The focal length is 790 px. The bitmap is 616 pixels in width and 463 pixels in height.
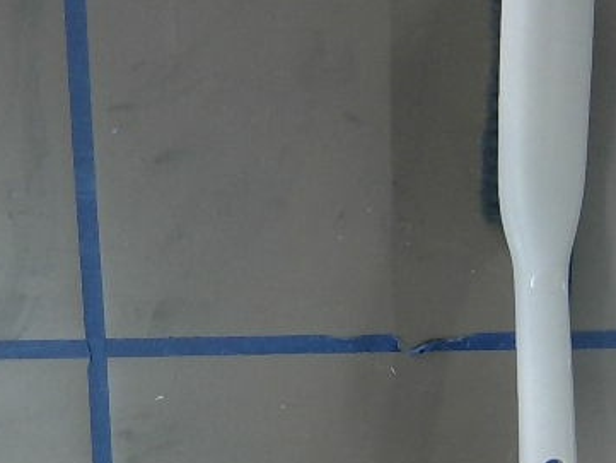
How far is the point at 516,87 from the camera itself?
0.33 meters

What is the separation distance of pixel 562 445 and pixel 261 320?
0.514 ft

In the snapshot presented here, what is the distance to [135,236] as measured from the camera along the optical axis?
1.291ft

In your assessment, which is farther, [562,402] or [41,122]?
[41,122]

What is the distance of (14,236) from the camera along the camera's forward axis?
39.3 centimetres

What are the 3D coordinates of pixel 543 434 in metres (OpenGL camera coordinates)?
(0.101, -0.087, -0.332)

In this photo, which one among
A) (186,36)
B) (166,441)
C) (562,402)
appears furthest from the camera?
(166,441)

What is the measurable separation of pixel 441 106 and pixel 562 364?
0.14 metres

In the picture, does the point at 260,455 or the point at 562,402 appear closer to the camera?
the point at 562,402

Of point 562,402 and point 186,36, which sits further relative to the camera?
point 186,36

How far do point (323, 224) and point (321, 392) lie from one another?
0.289ft

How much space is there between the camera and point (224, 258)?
396mm

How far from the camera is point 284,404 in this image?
40.9 centimetres

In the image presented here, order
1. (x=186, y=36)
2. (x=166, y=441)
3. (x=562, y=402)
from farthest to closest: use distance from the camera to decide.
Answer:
(x=166, y=441), (x=186, y=36), (x=562, y=402)

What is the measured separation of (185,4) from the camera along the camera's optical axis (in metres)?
0.38

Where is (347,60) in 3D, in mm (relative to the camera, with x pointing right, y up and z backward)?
(19, 82, -381)

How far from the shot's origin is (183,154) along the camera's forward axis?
38.7 centimetres

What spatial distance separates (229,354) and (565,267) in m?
0.17

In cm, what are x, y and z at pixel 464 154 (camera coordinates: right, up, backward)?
(7.8, 3.8, -38.9)

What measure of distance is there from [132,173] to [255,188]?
0.06 m

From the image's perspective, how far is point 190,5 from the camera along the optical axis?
0.38 metres

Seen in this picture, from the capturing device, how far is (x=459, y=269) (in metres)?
0.40

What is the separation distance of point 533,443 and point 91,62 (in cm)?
26.6
